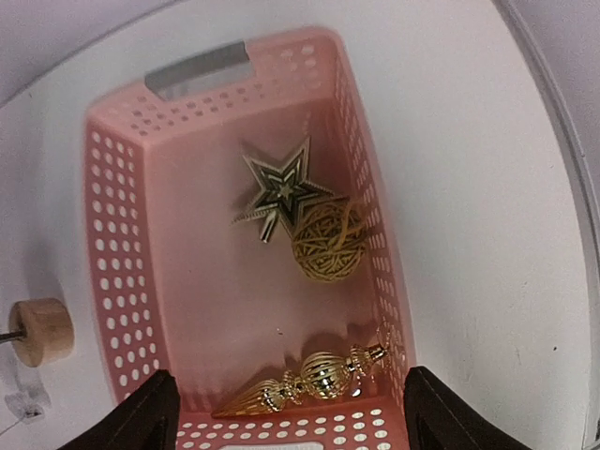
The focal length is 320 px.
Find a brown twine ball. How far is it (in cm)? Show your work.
Position in the image: (328, 241)
Opposite edges: (323, 203), (335, 280)
Size in pixels = √((335 - 323)² + (280 - 203)²) = 78 px
True size ≈ 5.3 cm
Depth = focal length × true size / size in pixels = 320 × 5.3 / 78 = 21.7 cm
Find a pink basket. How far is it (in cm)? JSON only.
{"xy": [207, 304], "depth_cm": 26.6}
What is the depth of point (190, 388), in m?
0.261
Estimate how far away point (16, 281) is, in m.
0.312
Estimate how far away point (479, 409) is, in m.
0.226
